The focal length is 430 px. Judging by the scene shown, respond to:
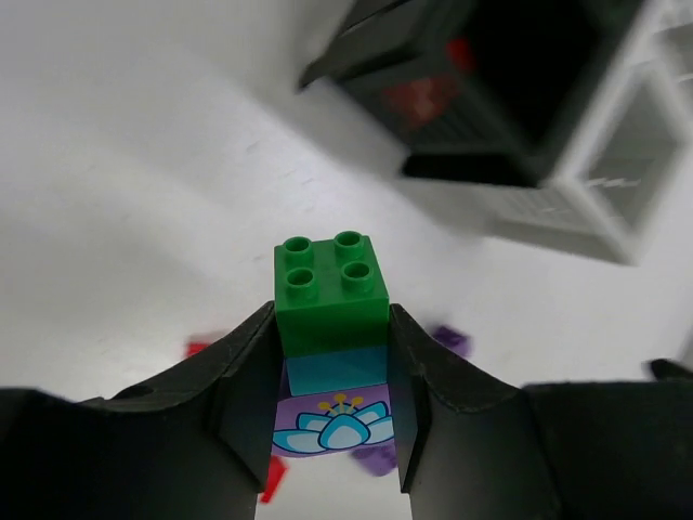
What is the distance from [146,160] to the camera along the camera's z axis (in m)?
0.247

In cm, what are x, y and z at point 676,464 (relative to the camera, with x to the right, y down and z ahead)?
(2.3, 1.4, 3.0)

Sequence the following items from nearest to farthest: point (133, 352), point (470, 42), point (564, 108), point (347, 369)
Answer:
point (347, 369) → point (564, 108) → point (133, 352) → point (470, 42)

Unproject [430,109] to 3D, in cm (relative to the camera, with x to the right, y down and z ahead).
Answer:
(4.3, -8.4, 22.7)

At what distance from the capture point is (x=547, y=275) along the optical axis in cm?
43.9

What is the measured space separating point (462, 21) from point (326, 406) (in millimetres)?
160

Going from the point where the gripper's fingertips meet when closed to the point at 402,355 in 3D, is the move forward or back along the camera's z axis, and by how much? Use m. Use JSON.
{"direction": "back", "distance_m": 0.052}

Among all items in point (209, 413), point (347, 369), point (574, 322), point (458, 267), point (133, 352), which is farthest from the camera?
point (574, 322)

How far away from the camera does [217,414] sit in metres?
0.070

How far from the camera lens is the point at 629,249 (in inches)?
10.52

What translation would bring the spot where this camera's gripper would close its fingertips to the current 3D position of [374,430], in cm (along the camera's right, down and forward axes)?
(1.5, 4.3, 0.3)

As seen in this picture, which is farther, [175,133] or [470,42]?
[470,42]

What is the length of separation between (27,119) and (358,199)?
0.202 metres

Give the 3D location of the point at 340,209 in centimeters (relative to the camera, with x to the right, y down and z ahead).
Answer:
(-0.7, -4.1, 31.2)

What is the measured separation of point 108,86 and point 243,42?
8.1 centimetres

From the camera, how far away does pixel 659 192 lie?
0.271 meters

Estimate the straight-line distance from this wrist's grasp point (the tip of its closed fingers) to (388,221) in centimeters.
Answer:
19.4

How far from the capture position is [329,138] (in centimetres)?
29.6

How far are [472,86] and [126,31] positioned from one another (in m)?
0.188

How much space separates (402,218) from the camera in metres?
0.339

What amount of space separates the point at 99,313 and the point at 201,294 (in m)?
0.060

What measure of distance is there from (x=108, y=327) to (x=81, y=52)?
155 mm

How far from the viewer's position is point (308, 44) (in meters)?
0.274

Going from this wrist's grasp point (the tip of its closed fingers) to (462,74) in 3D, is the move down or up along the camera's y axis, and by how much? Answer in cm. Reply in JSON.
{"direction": "up", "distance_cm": 9.7}

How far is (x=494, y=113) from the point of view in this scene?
0.190m

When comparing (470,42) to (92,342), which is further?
(470,42)

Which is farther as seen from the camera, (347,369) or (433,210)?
(433,210)
